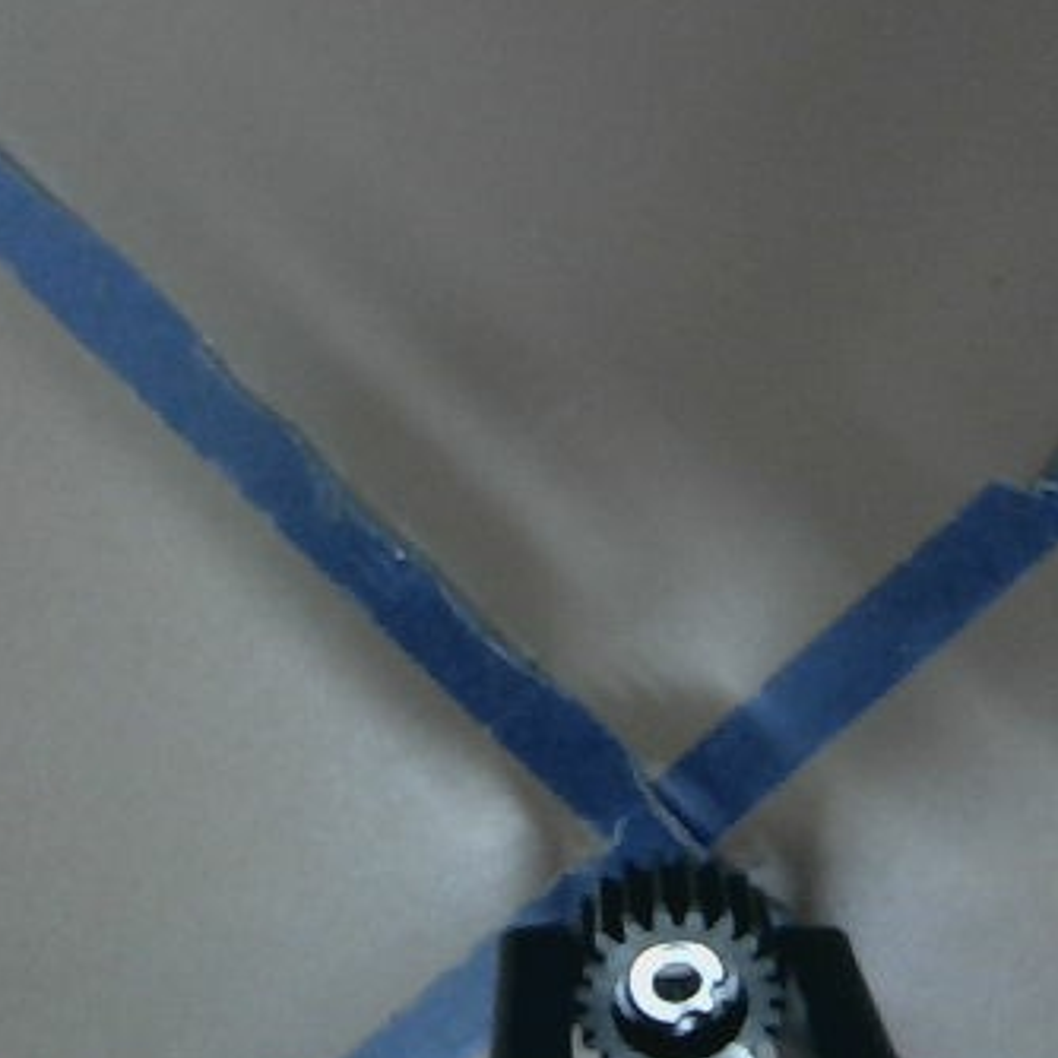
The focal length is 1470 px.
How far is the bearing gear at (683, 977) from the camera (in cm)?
14.5
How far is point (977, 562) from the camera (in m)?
0.157
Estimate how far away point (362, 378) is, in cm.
15.7
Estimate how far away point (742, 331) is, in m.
0.153
